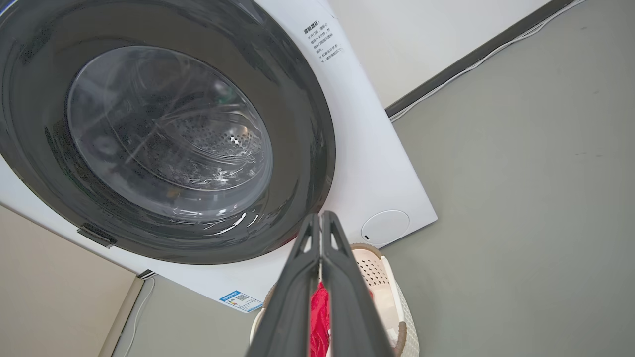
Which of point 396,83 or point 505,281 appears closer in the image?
point 505,281

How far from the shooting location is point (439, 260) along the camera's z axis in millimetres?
514

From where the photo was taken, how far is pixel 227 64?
1.031 ft

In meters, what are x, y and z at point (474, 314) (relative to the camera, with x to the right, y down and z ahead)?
(0.273, 0.203, 0.418)

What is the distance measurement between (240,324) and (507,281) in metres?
0.709

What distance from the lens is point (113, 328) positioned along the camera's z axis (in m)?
1.185

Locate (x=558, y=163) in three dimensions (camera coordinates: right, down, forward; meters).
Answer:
(0.489, -0.070, 0.477)

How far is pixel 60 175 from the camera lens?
1.255 ft

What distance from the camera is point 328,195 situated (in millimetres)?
461

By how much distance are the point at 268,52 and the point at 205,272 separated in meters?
0.507

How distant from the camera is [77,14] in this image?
258 mm

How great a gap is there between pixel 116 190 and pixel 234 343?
0.545m

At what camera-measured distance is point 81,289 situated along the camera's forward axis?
113.6 centimetres

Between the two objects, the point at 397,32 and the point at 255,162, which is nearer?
the point at 255,162

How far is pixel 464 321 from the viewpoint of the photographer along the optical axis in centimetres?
42.1

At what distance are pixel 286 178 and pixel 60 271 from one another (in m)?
1.388

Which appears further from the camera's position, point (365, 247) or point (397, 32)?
point (397, 32)
